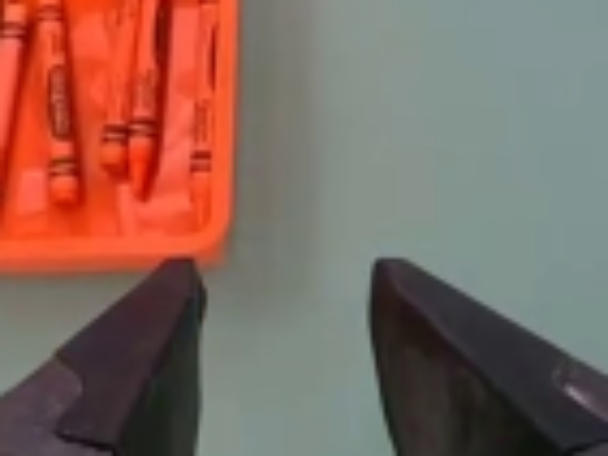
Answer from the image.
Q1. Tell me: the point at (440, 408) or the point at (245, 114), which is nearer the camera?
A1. the point at (440, 408)

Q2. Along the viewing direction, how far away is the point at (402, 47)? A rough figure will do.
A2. 0.26 metres

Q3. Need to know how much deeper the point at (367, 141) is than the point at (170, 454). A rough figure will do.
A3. 0.17 metres

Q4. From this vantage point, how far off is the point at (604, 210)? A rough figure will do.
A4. 0.24 metres

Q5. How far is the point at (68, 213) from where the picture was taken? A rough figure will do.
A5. 0.25 metres

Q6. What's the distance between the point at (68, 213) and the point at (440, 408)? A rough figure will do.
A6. 0.19 metres

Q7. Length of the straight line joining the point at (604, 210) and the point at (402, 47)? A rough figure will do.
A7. 0.08 metres

